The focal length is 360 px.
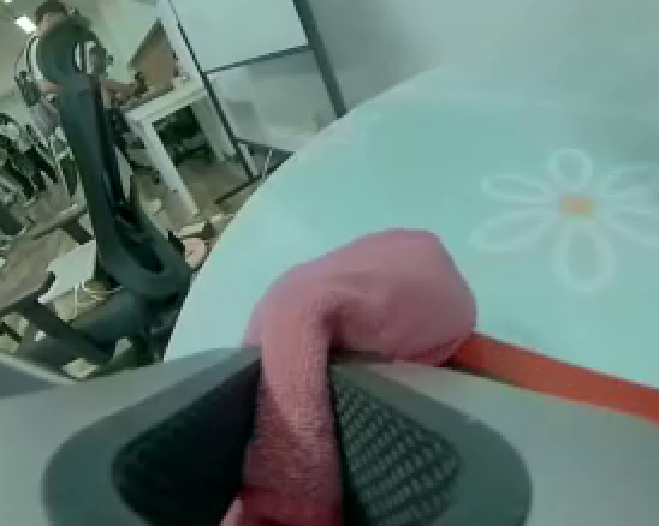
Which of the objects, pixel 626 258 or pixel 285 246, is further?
pixel 285 246

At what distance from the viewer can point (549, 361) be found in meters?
0.13

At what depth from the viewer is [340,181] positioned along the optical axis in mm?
377

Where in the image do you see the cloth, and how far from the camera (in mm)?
[323,339], 105 mm

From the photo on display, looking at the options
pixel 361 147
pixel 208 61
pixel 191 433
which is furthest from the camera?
pixel 208 61

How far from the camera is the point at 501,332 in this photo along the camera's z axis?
0.617 ft

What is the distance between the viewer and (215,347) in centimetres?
25.1

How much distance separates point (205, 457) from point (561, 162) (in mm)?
312

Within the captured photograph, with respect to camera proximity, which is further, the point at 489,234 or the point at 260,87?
the point at 260,87

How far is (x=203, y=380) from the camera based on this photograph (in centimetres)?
8.7

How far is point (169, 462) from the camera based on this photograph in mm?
71

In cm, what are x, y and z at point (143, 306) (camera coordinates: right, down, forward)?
(-46.7, 12.6, 86.5)

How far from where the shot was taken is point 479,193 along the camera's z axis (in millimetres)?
278

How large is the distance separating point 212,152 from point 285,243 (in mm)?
2925

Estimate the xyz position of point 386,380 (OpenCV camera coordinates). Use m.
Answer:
(0.014, 0.030, 0.094)

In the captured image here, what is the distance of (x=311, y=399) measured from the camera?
10.0 centimetres

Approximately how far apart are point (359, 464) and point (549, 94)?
0.43 m

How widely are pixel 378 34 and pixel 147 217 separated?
92.0 cm
